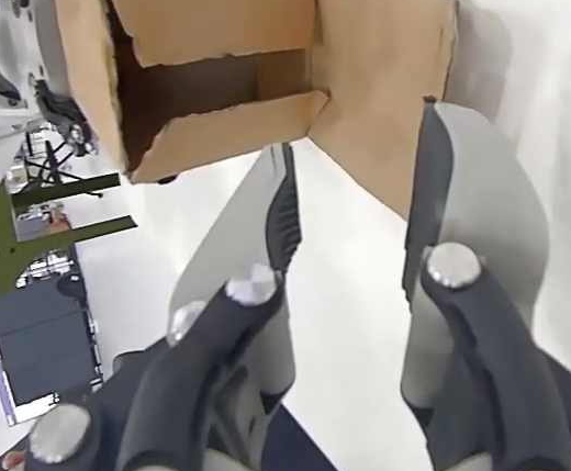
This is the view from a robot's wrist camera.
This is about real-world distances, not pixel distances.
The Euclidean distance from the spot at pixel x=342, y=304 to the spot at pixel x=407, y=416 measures 5.7 cm.
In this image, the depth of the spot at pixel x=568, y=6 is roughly 10.2 cm.
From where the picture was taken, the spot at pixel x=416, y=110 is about 15.5 cm away.
